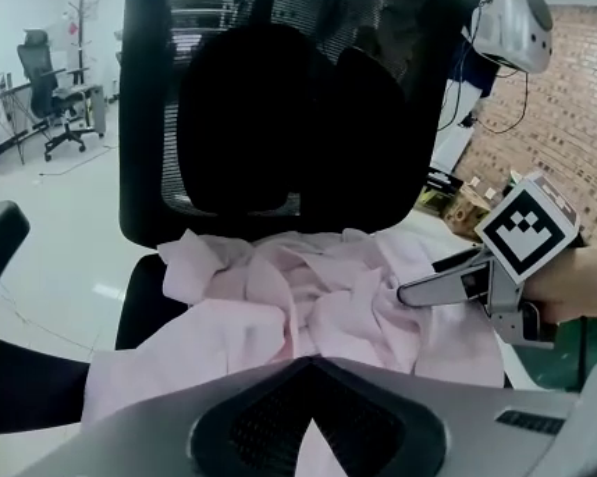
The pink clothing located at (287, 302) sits 19.5 centimetres from the camera.
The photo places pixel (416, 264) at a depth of 25.0 centimetres.
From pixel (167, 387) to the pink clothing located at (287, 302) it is 12.3 centimetres.
